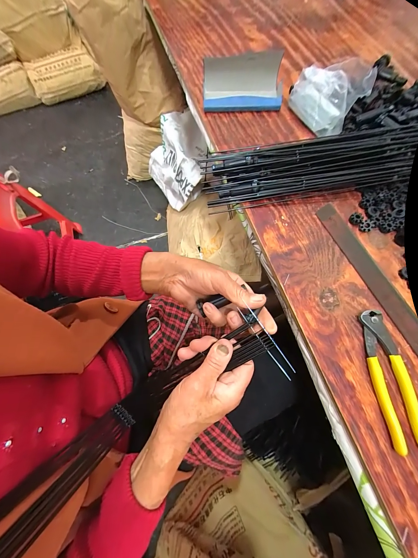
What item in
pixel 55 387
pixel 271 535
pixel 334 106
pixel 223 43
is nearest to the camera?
pixel 55 387

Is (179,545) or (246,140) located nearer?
(246,140)

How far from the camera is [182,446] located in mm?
228

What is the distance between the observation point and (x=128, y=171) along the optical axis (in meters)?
1.36

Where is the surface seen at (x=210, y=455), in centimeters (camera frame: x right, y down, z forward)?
(0.3, 29.6, 37.1)

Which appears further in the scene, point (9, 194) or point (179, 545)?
point (9, 194)

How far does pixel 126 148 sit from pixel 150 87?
1.371 ft

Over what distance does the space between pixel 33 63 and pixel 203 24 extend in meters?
1.81

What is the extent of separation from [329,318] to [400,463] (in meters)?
0.18

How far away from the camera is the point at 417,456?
0.853 ft

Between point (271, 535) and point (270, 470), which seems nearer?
point (271, 535)

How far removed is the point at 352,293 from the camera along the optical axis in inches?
12.97

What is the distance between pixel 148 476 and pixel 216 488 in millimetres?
776

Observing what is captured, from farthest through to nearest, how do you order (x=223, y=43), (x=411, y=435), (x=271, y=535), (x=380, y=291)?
(x=271, y=535)
(x=223, y=43)
(x=380, y=291)
(x=411, y=435)

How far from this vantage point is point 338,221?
1.174ft

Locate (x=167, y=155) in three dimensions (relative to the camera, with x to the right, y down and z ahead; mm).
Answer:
(-168, -495, 887)

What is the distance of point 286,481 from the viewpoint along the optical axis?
806 millimetres

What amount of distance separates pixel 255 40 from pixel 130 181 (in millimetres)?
1031

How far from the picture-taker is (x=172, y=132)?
80.8cm

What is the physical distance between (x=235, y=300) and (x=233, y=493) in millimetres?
846

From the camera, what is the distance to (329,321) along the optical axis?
0.32 metres

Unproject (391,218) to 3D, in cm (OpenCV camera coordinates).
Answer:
(29.7, -9.9, 36.1)

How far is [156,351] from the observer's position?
45.3cm
